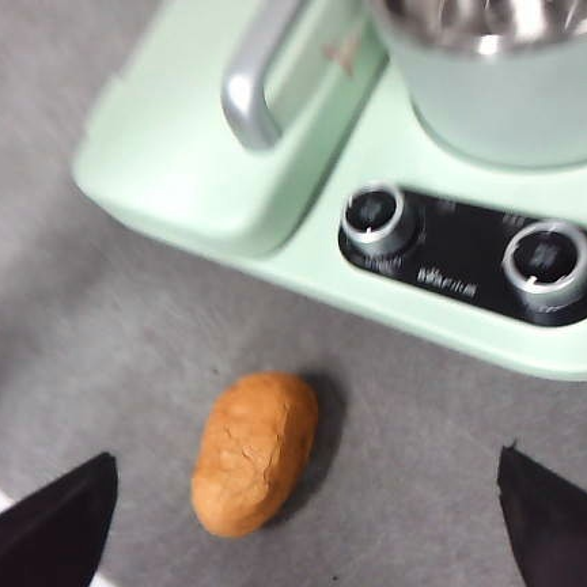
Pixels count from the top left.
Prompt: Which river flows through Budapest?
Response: The Danube flows through Budapest.

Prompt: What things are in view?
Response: A brown potato-like object, a green appliance with two knobs, a metal-rimmed pot and gripper fingers.

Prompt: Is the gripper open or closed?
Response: It's open.

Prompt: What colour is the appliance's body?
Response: The appliance's body is pale mint green.

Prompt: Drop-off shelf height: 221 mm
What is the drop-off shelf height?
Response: The drop-off shelf height is 221 mm.

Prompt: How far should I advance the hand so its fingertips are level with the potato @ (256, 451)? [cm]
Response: 16.6

